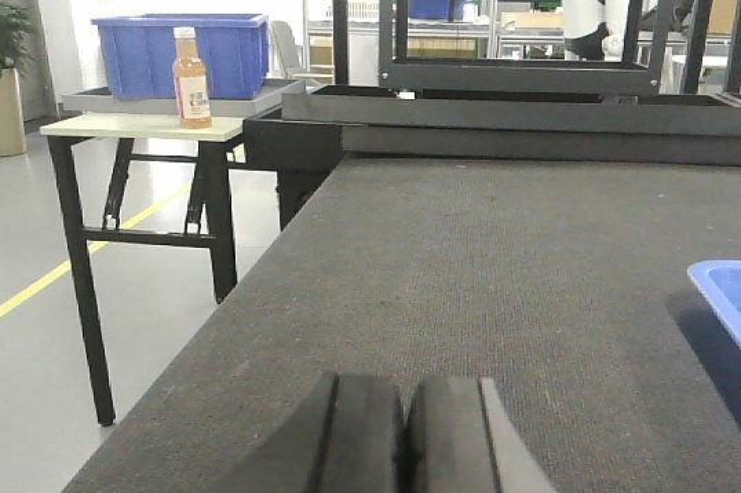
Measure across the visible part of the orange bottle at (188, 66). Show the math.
Real size ≈ 18.0 cm
Edge pixels: (183, 28), (198, 127)
Size in the image = √((198 − 183)² + (127 − 28)²) = 100 px
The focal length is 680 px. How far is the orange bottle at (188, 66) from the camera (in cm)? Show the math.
Distance from the camera = focal length × real size / size in the image = 680 × 18.0 / 100 = 122.4 cm
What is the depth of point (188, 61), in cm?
128.1
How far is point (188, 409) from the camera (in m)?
0.370
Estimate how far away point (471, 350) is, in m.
0.441
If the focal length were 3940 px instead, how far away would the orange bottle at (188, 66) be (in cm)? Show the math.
Distance from the camera = focal length × real size / size in the image = 3940 × 18.0 / 100 = 709.2 cm
